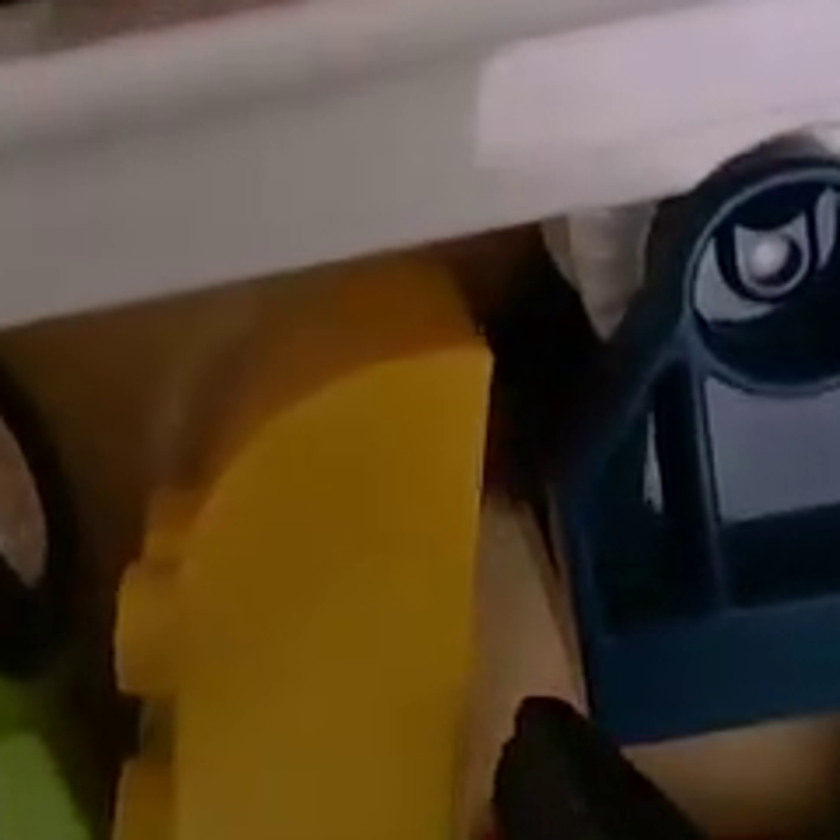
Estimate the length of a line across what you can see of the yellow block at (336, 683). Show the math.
Real size ≈ 2.3 cm
Opposite edges: (121, 672), (467, 691)
Size in the image = √((467 − 121)² + (691 − 672)²) = 347 px
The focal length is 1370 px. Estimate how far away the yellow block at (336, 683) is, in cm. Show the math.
Distance from the camera = focal length × real size / size in the image = 1370 × 2.3 / 347 = 9.1 cm
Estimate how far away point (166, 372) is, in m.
0.119
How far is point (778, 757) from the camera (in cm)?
12.0
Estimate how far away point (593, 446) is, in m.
0.085
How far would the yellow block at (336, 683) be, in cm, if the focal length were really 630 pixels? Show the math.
Distance from the camera = focal length × real size / size in the image = 630 × 2.3 / 347 = 4.2 cm
